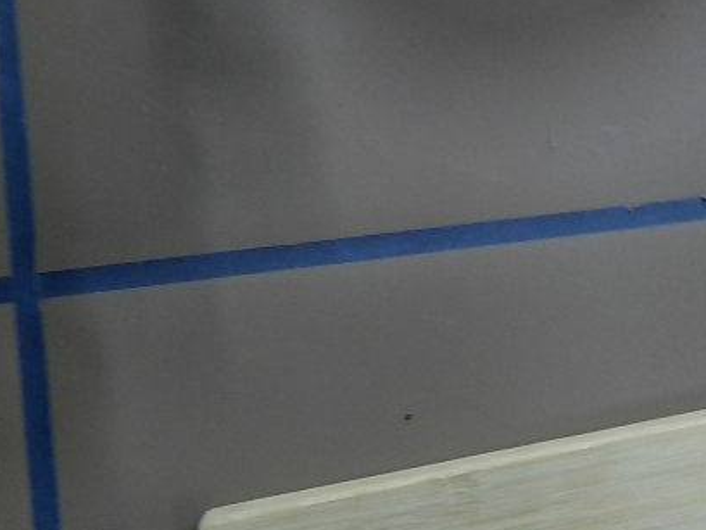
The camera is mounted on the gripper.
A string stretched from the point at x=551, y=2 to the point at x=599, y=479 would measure 18.7 cm.
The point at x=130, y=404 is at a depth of 30.6 cm.
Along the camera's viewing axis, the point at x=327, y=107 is 31.2 cm out.
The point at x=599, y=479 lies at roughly 29.4 cm from the camera.
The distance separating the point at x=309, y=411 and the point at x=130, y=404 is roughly 6.6 cm.
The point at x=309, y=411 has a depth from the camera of 30.7 cm.
